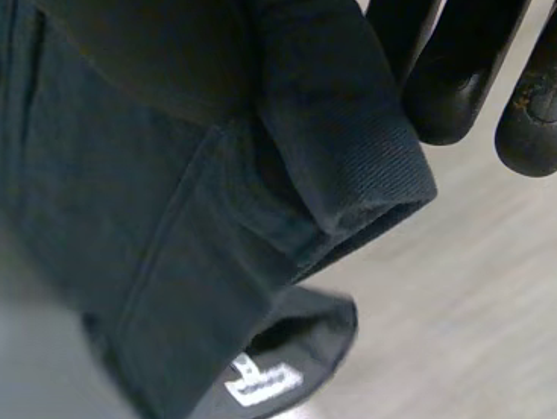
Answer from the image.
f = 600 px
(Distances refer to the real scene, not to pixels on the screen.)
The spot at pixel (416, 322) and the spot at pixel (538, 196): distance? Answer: A string stretched from the spot at pixel (416, 322) to the spot at pixel (538, 196) would measure 6.5in.
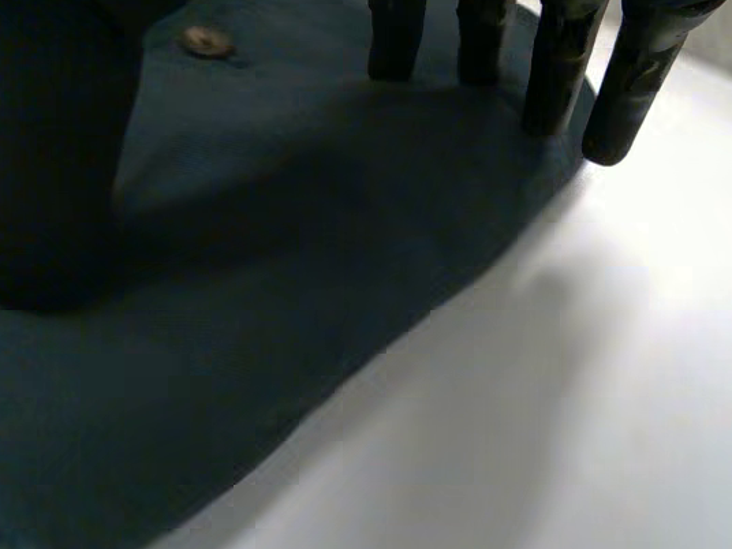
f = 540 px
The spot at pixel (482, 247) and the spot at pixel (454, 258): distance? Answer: A string stretched from the spot at pixel (482, 247) to the spot at pixel (454, 258) would measure 0.9in.
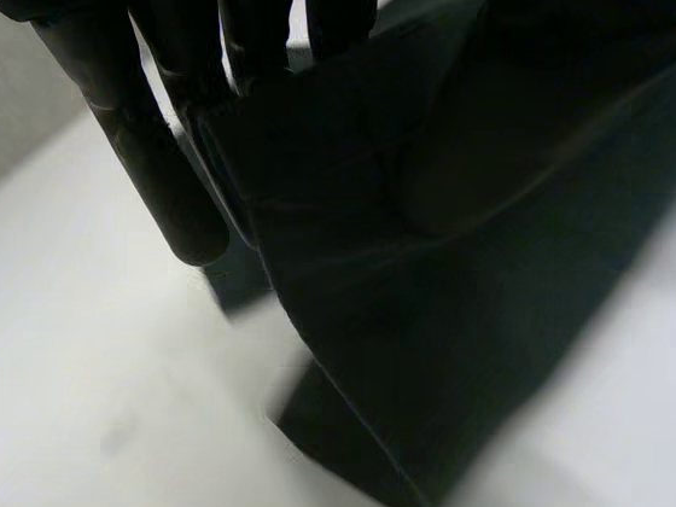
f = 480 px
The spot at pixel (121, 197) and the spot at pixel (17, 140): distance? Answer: A string stretched from the spot at pixel (121, 197) to the spot at pixel (17, 140) would measure 11.4in.
